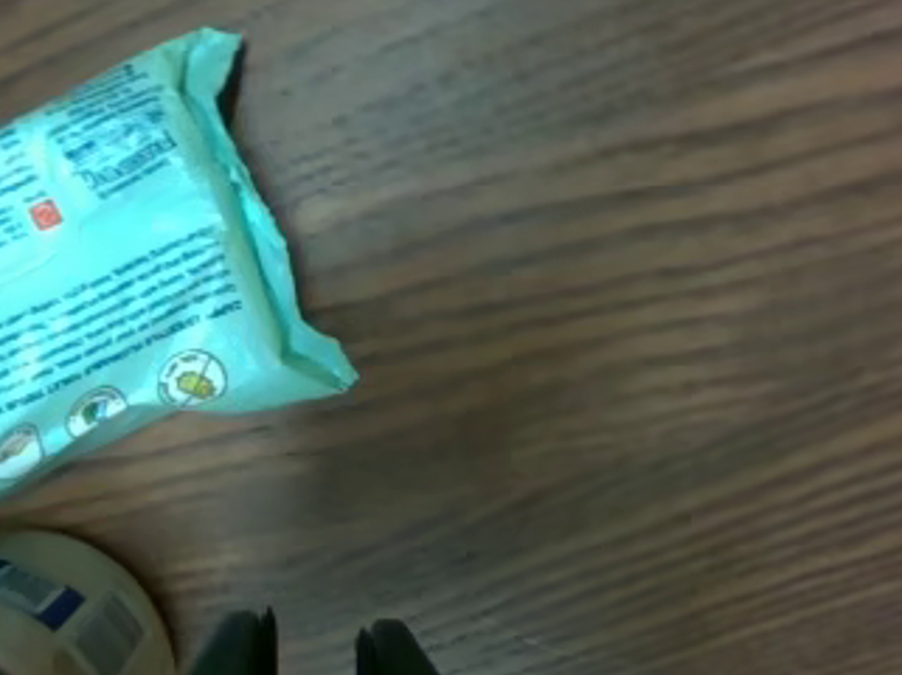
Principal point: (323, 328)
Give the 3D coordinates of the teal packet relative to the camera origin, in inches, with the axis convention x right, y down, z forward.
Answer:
(-2.2, -0.2, 7.0)
